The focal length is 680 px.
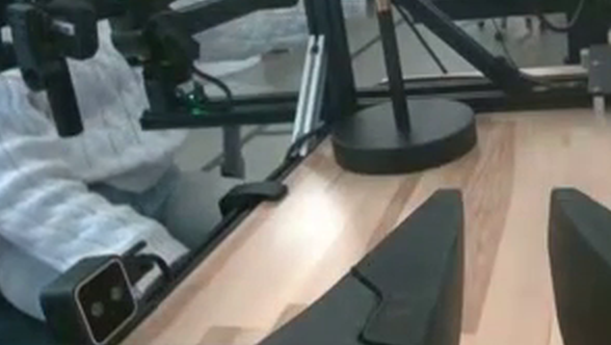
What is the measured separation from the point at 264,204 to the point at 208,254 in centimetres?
8.7

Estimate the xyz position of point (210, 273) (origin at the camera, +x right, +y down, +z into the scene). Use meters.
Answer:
(-0.068, 0.074, 0.542)

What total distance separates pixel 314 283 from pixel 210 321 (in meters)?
0.07

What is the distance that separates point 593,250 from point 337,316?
3.4 centimetres

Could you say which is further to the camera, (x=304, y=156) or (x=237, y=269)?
(x=304, y=156)

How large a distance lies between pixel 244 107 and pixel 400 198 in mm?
371

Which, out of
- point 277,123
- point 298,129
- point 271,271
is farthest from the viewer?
point 277,123

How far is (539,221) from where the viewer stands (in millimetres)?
503

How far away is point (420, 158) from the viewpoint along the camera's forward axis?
64.2 cm

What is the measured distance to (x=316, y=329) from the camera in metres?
0.07

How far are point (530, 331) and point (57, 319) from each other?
282 millimetres

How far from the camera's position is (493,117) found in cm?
73.5

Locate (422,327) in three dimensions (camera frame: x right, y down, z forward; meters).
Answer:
(0.011, 0.014, 0.064)

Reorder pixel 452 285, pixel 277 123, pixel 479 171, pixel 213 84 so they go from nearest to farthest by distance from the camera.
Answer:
pixel 452 285, pixel 479 171, pixel 277 123, pixel 213 84

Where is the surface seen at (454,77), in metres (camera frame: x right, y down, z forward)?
(0.189, -0.120, 0.844)

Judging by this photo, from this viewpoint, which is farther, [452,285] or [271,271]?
[271,271]

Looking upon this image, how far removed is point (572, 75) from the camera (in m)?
0.77

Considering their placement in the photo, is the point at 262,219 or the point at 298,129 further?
the point at 298,129

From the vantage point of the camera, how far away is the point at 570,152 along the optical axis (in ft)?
2.00

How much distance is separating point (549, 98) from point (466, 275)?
1.149 feet

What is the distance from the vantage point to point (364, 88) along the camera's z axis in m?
0.86

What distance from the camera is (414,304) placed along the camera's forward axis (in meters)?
0.07

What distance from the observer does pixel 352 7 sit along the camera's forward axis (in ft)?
2.65
